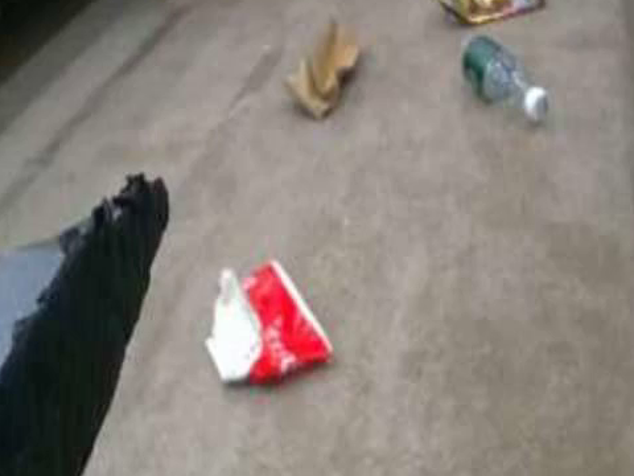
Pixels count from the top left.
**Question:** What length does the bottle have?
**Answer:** ~15.3 centimetres

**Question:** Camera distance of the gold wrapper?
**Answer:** ~115.9 centimetres

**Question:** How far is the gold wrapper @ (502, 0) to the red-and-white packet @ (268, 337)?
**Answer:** ~70.4 centimetres

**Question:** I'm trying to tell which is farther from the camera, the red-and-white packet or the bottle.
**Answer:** The bottle

